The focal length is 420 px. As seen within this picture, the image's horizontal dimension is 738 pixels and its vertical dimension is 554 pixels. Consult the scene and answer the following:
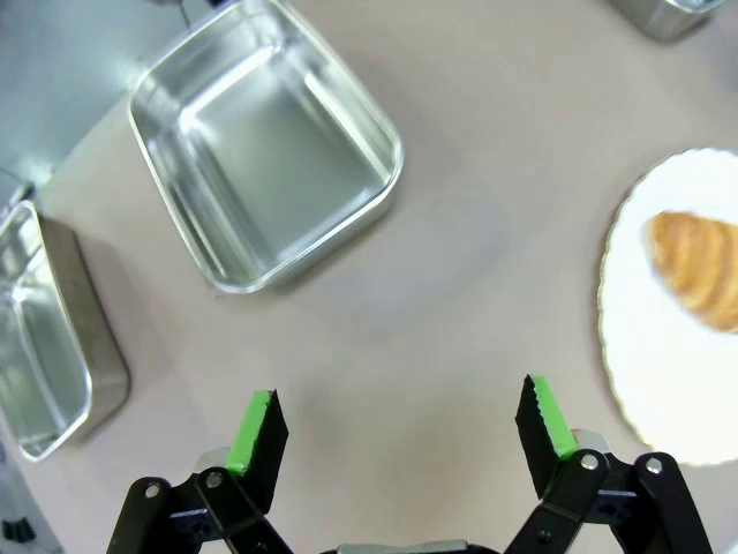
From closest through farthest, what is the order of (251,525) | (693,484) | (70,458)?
(251,525), (693,484), (70,458)

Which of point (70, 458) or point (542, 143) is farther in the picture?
point (70, 458)

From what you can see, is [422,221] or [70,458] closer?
[422,221]

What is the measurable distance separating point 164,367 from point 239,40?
9.63 inches

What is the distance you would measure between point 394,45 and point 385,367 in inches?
8.98

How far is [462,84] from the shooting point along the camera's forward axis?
265mm

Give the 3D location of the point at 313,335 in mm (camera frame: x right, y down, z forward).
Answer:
(-36, 33, 263)

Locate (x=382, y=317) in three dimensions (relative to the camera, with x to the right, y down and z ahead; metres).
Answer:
(0.008, 0.021, 0.258)

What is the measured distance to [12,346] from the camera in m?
0.278

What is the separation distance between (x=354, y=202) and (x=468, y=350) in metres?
0.118

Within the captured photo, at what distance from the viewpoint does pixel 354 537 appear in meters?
0.246

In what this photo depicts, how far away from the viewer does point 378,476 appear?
24.9 cm

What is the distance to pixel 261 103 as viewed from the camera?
28.3 centimetres

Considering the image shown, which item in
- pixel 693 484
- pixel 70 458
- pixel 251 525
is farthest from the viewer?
pixel 70 458

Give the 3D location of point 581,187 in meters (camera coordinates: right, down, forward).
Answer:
(0.140, -0.063, 0.247)

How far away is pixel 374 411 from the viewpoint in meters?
0.253

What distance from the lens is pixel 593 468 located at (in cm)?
8.5

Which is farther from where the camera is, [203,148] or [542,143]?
[203,148]

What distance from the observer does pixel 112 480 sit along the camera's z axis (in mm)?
274

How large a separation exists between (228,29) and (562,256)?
10.80 inches

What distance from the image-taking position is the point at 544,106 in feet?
0.837

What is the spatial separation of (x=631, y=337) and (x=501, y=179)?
0.431 ft

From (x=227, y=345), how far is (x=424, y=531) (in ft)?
0.597
